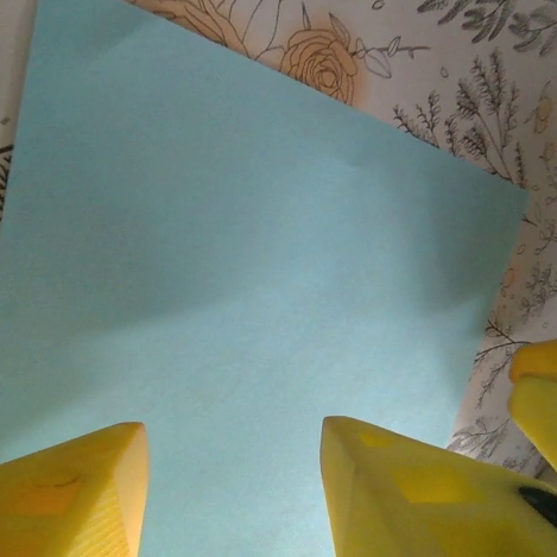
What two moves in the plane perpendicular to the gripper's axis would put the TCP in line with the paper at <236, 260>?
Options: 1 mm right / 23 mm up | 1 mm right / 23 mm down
1 mm right / 23 mm up

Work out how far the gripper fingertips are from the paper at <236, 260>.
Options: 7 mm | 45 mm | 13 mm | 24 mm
45 mm

